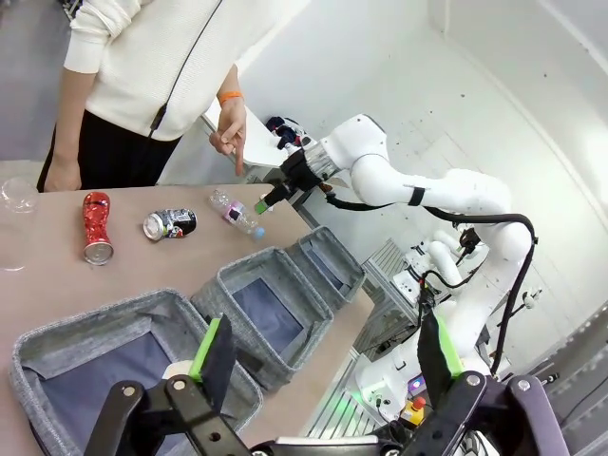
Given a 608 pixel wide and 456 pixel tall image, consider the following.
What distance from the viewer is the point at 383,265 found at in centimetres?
229.6

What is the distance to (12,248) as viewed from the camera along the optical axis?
1.208 feet

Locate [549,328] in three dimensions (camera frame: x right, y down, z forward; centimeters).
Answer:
(273.2, 106.8, 312.9)

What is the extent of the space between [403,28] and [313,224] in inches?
96.54

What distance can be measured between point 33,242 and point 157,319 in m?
0.234

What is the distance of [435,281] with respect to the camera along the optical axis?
2.478 m

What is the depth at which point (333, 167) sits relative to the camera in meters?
0.760

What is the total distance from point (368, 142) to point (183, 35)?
1.490 feet

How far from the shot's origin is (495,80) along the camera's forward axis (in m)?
3.102

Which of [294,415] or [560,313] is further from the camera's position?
[560,313]

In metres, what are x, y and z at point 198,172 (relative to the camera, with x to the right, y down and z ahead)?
(-0.835, -0.466, 2.493)

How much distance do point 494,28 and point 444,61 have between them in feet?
3.334

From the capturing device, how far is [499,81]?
119.17 inches

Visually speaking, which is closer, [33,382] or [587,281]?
[33,382]

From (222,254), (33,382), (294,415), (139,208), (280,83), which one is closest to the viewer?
(33,382)

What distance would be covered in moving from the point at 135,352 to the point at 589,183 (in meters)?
4.015

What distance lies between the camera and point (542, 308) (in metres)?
3.157

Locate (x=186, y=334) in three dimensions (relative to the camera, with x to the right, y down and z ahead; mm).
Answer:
(-188, 156, 494)

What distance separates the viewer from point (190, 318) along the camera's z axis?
0.479m

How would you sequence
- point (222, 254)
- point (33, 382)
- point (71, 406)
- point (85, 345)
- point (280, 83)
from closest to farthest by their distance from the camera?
1. point (33, 382)
2. point (71, 406)
3. point (85, 345)
4. point (222, 254)
5. point (280, 83)

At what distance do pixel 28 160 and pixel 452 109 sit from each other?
3.811 metres

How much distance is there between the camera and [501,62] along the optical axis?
2.690 m

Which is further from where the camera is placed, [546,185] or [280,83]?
[546,185]
